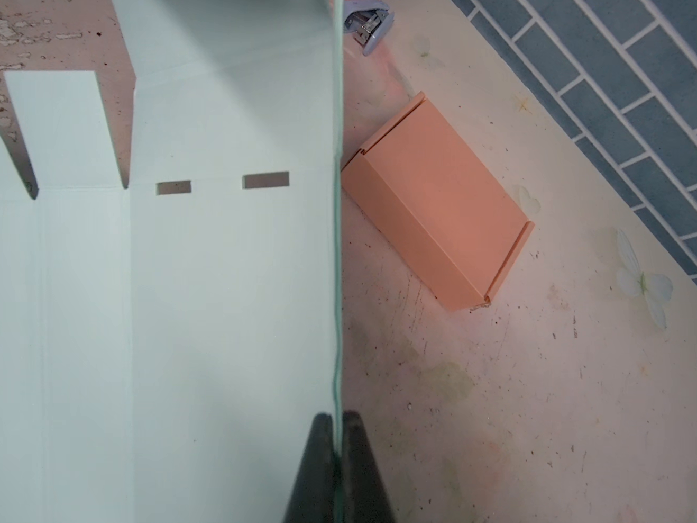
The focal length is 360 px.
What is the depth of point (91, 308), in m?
0.16
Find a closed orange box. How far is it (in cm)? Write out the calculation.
Location: (438, 221)
Edges: (376, 133), (502, 282)
Size in the image = √((502 − 376)² + (282 − 133)²) = 195 px
Actual size ≈ 15.2 cm
Distance from the camera = focal length × actual size / size in the image = 360 × 15.2 / 195 = 28.1 cm
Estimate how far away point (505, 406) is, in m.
0.30
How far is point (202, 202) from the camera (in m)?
0.13
